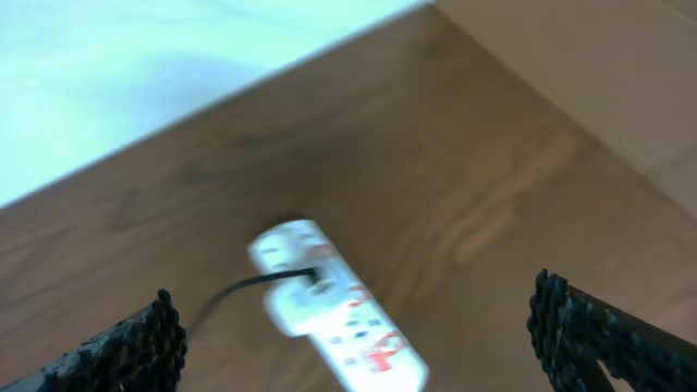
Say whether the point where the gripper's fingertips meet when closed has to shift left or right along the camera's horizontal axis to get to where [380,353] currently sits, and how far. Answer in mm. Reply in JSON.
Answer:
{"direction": "right", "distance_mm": 33}

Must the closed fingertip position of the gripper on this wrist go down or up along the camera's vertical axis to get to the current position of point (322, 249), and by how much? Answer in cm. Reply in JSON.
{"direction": "down", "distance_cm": 2.3}

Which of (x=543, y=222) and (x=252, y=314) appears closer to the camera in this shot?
(x=252, y=314)

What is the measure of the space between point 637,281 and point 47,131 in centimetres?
65.1

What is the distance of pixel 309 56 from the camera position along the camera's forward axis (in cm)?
51.3

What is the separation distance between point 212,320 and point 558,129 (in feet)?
1.625

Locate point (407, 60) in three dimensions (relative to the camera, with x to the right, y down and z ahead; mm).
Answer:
(94, -201, 530)

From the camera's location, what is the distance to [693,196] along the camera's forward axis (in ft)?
1.334

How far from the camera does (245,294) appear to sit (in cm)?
36.5

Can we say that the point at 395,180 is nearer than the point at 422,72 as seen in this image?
Yes

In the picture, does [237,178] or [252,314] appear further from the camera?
[237,178]

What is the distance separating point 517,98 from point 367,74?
21.9 cm

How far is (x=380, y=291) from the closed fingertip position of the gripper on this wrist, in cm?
28.9

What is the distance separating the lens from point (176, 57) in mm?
386

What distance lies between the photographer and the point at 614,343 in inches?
2.62

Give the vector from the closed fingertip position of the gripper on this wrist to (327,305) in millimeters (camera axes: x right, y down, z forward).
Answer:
(-16, 62, 214)

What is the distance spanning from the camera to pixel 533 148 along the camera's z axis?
466 mm

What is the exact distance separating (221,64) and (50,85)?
0.562 feet

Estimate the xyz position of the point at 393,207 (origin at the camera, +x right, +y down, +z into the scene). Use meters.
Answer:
(0.057, 0.016, 0.419)

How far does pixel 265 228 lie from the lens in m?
0.399

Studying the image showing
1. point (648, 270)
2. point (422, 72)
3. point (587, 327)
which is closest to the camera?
point (587, 327)

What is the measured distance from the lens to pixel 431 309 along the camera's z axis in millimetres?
367

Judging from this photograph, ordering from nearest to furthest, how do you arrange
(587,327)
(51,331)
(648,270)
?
(587,327)
(51,331)
(648,270)

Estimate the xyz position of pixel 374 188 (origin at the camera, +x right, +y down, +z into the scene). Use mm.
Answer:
(35, -6, 429)

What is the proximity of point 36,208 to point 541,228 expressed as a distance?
58.2cm

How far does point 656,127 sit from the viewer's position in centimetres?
39.8

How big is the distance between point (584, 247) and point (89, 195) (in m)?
0.574
